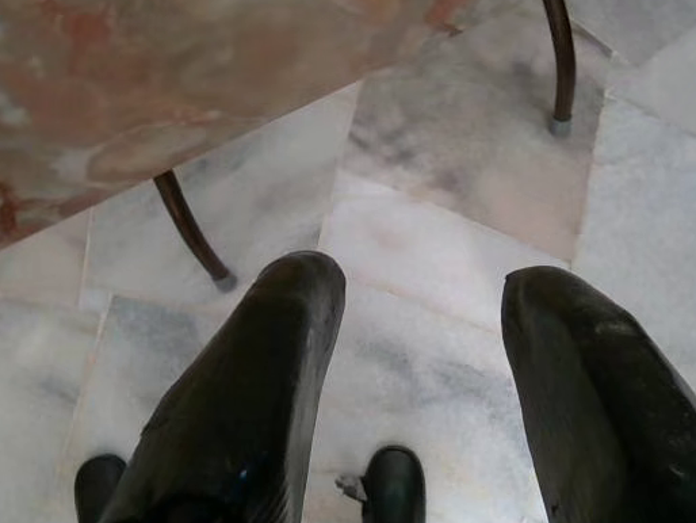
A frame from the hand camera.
How far from the camera would you say the spot at pixel (653, 225) is? Answer in a sentence.
Looking through the camera, the spot at pixel (653, 225) is about 66.4 cm away.

quick q: the spot at pixel (92, 245) under 44 cm from the cam? Return a boolean.
false

Checking: how far is the spot at pixel (207, 11) from my camera right now? Answer in a sentence.
The camera sees the spot at pixel (207, 11) at a depth of 34.2 cm.

In terms of depth, which comes first from the camera: the spot at pixel (190, 106) or the spot at pixel (7, 512)? Answer in a sentence.
When the spot at pixel (190, 106) and the spot at pixel (7, 512) are compared by distance to the camera, the closer is the spot at pixel (190, 106).

Which of the spot at pixel (448, 516) and the spot at pixel (141, 75) is at the front, depth-wise? Answer in a sentence.
Of the spot at pixel (448, 516) and the spot at pixel (141, 75), the lower depth value goes to the spot at pixel (141, 75).

